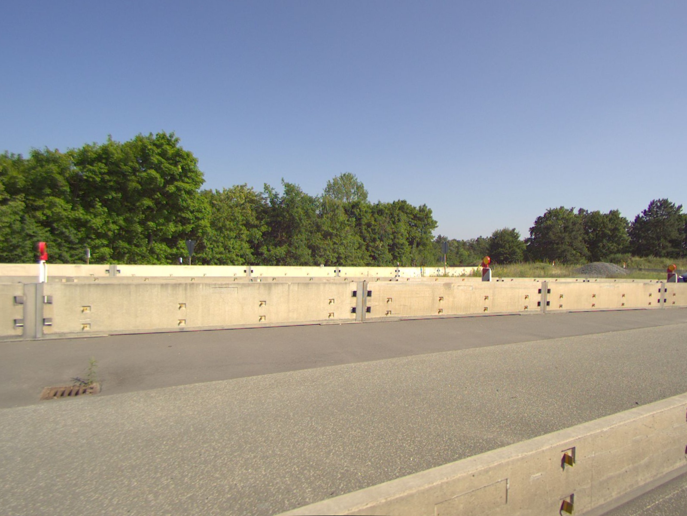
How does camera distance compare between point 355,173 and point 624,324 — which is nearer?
point 624,324

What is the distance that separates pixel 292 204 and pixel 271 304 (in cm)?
2613

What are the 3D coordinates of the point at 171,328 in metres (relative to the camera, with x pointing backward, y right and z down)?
(-7.52, -3.06, 1.20)

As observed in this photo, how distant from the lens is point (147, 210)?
2772cm

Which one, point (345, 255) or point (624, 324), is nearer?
point (624, 324)

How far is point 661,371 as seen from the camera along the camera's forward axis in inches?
227

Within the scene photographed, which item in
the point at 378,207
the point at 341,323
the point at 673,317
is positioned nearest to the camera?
the point at 341,323

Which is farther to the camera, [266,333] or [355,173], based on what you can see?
[355,173]

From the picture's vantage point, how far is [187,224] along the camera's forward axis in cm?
2911

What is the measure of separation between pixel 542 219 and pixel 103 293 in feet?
264

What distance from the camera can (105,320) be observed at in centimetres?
709

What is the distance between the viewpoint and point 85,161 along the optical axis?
2457cm

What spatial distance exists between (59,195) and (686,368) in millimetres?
29109

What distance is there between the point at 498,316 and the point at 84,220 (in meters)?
24.2

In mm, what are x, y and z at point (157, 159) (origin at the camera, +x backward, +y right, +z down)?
(-26337, -11581, -5876)

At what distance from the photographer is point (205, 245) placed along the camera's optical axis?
30138 millimetres

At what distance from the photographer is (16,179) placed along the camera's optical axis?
24130 millimetres

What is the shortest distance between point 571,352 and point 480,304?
4258 mm

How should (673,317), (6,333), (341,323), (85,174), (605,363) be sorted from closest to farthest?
(605,363)
(6,333)
(341,323)
(673,317)
(85,174)

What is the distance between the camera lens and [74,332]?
22.5 ft

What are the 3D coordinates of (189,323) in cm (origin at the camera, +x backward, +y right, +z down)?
(-778, -283, 116)

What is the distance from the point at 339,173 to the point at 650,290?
1771 inches

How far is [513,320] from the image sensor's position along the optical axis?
9839 millimetres
